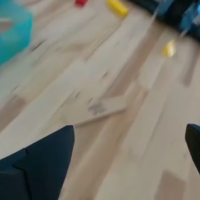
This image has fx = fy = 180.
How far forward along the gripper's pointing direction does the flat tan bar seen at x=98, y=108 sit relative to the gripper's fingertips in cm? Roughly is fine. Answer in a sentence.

That'd be 21 centimeters.

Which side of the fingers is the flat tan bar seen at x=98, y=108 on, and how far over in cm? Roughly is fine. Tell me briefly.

4 centimeters to the left, approximately.

